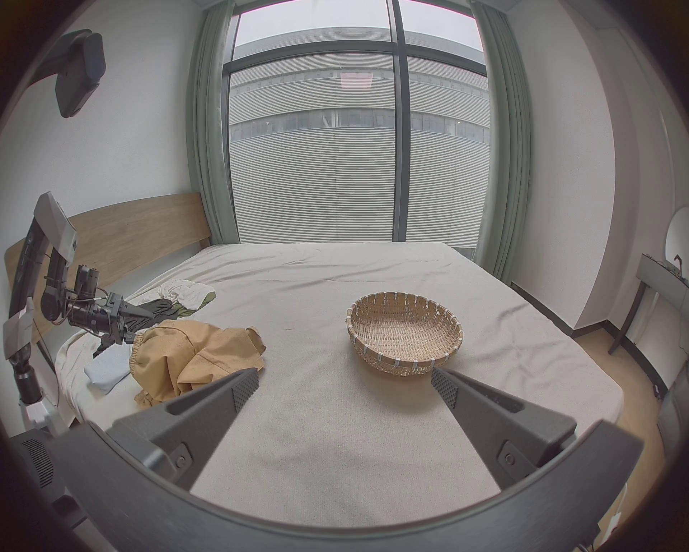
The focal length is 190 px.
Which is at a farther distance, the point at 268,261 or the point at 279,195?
the point at 279,195

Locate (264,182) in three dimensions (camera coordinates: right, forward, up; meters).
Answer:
(-0.650, 1.348, 0.765)

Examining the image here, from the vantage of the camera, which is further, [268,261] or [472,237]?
[472,237]

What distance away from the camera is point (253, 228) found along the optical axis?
1486 millimetres

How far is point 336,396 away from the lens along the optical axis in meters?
0.32

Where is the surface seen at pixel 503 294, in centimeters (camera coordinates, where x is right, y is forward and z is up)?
(66.2, 62.6, -7.6)

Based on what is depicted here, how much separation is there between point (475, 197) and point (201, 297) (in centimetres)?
187.6

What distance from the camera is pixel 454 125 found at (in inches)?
40.72

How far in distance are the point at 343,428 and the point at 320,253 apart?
0.96 metres

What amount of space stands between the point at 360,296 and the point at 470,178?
1.36 meters

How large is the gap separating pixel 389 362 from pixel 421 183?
53.41 inches

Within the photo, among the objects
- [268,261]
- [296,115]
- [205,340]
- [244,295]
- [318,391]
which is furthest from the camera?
[296,115]

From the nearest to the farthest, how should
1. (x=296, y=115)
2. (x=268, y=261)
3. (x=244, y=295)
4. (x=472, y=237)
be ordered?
(x=244, y=295), (x=268, y=261), (x=296, y=115), (x=472, y=237)

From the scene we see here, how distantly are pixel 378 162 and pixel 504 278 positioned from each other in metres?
1.44

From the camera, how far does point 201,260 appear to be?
1.07 m

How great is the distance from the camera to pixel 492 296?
24.34 inches

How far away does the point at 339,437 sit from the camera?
24.8cm

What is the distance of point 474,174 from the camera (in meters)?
1.16

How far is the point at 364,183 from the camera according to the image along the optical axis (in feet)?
4.47

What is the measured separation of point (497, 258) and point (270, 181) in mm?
1981

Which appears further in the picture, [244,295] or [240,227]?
[240,227]

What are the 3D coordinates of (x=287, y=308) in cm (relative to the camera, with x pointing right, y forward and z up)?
(-19.1, 60.5, -10.5)

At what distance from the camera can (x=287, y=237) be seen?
151.6cm
